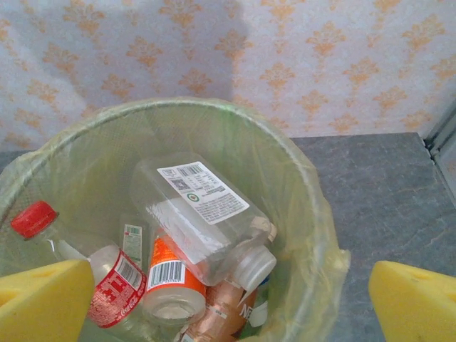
Question: To push the bin located at (x=80, y=172) off the farther of the photo's left and right edges, which side of it do I poke, left or right?
Answer: Left.

Question: Stitching this image onto the left end of a panorama, would the bin located at (x=80, y=172) sit nearer the stitch line than the far edge?
Answer: No.

